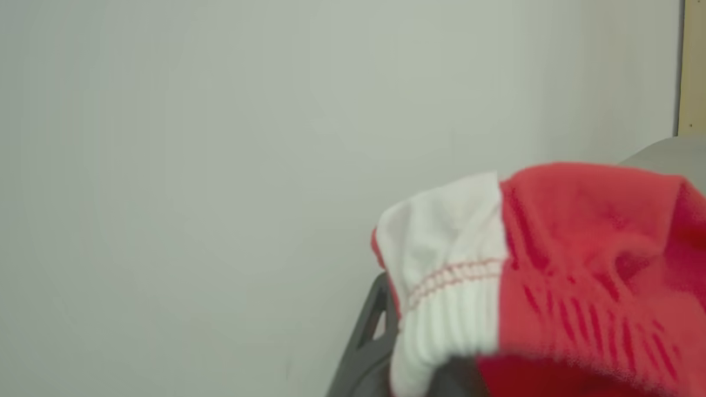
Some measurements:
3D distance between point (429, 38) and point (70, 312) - 776 millimeters
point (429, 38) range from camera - 886 millimeters
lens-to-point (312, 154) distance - 784 millimeters
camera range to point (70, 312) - 613 millimeters
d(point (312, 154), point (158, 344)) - 397 millimeters
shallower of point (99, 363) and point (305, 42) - point (99, 363)
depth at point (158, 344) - 672 millimeters
